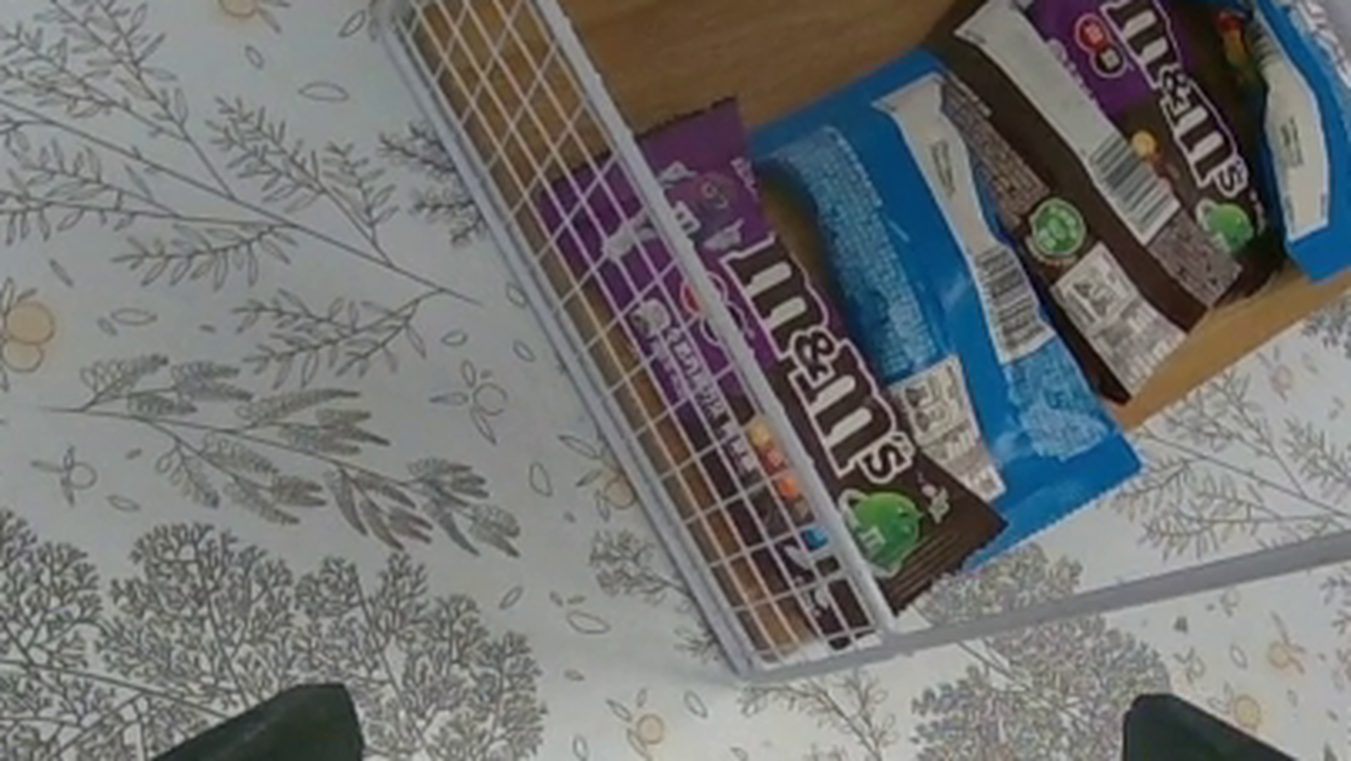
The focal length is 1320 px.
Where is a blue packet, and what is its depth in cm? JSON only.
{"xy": [963, 350], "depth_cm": 36.1}
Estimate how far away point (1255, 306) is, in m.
0.431
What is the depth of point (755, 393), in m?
0.279
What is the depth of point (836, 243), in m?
0.348
